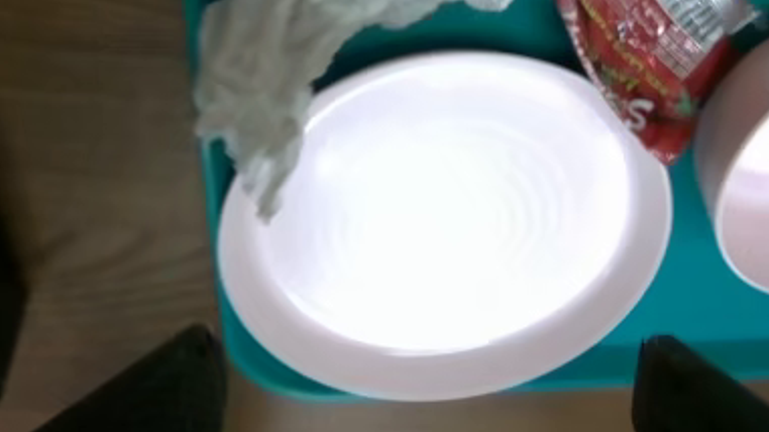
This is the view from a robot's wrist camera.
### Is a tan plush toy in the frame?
No.

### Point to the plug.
Plug not found.

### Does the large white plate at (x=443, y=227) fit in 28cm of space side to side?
Yes.

